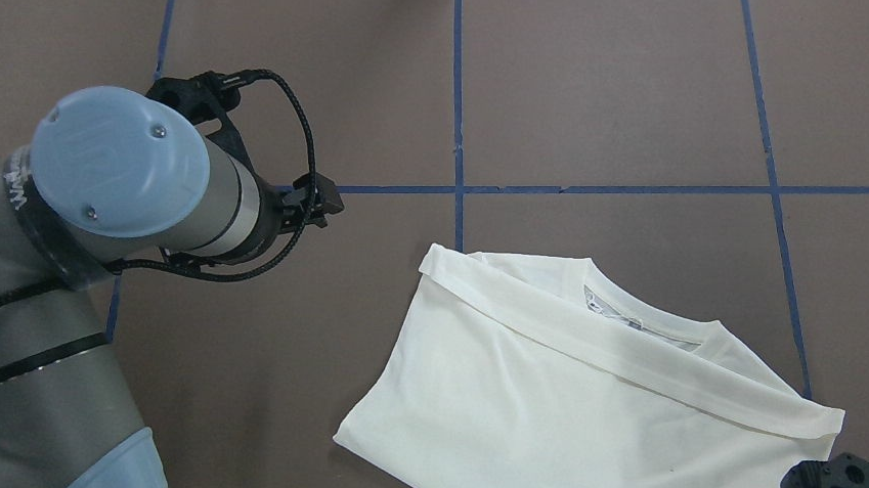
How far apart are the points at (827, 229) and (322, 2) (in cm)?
73.5
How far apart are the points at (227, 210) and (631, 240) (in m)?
0.555
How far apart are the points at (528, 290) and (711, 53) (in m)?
0.438
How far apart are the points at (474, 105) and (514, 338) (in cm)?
32.3
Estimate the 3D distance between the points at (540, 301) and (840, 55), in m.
0.556
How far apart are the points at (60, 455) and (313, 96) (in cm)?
64.9
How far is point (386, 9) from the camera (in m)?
0.995
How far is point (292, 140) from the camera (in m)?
0.927
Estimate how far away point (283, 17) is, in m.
0.986
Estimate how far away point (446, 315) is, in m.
0.826
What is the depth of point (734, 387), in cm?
79.7
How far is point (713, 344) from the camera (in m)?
0.822
